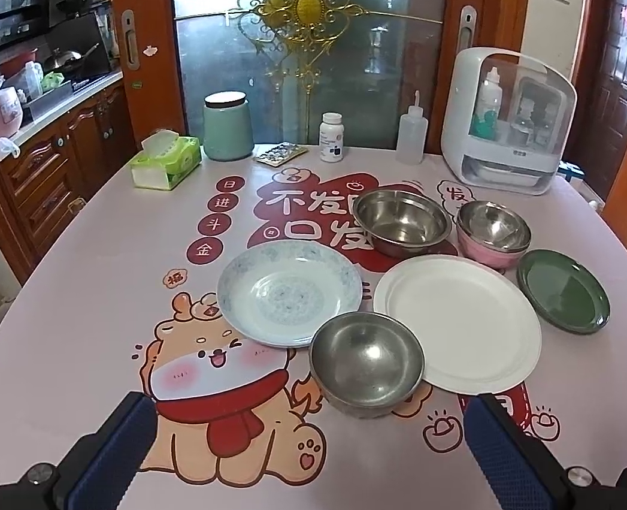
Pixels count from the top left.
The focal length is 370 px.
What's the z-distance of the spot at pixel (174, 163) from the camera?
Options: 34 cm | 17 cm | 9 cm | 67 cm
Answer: 67 cm
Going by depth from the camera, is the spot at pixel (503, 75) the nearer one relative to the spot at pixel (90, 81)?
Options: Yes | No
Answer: Yes
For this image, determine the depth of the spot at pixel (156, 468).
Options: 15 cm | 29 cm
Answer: 29 cm
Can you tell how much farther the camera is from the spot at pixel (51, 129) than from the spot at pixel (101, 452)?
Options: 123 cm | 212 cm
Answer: 123 cm
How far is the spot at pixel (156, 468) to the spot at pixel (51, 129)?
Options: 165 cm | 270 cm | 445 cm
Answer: 165 cm
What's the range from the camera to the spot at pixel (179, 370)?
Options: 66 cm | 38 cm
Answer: 38 cm
